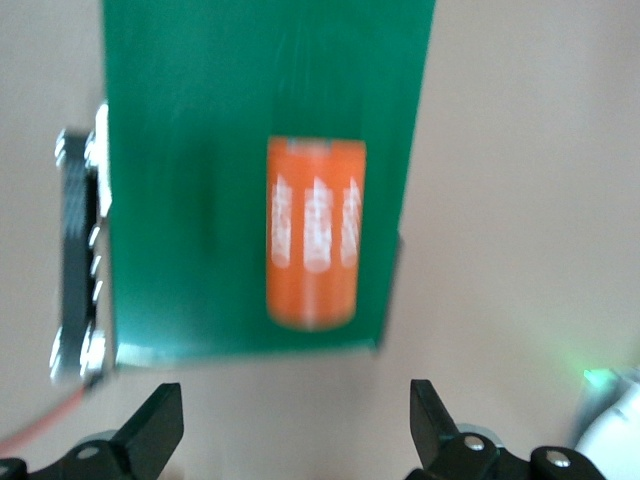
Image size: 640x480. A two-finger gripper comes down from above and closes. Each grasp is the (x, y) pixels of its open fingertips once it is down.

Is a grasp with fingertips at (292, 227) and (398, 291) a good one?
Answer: No

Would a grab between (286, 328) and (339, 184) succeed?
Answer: No

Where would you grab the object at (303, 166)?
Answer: [[245, 236], [373, 230]]

